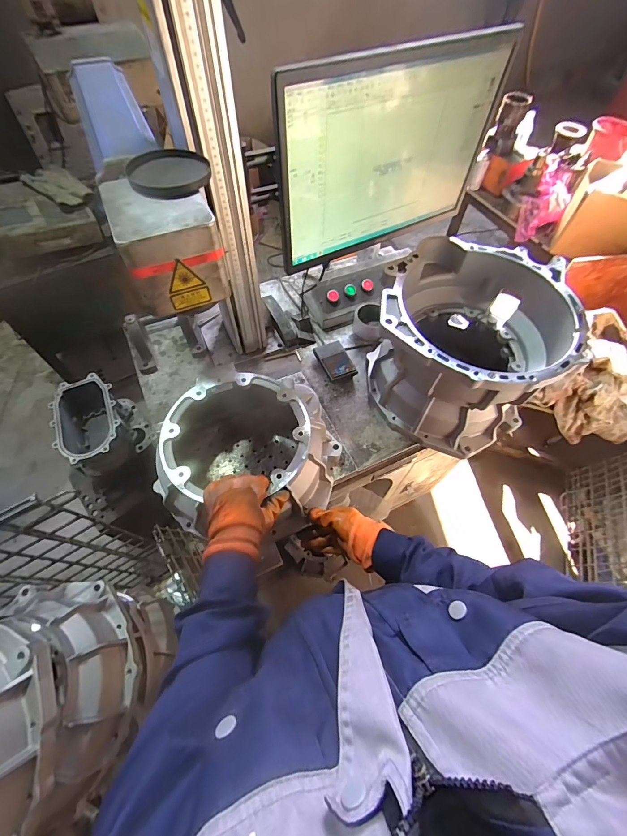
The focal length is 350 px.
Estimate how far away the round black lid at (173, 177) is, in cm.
38.3
